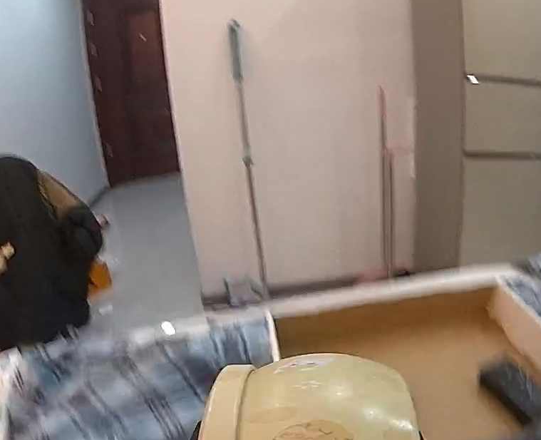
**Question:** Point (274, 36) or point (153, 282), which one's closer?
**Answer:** point (274, 36)

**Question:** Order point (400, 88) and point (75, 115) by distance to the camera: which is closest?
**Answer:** point (400, 88)

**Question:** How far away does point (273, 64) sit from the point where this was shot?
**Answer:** 161 cm

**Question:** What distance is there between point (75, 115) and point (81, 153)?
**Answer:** 36 cm

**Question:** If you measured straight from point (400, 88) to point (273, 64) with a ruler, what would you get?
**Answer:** 50 cm

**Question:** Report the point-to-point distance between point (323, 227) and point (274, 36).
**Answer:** 81 cm

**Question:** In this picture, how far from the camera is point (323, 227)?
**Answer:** 182 cm

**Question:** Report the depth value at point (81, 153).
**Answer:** 375 cm

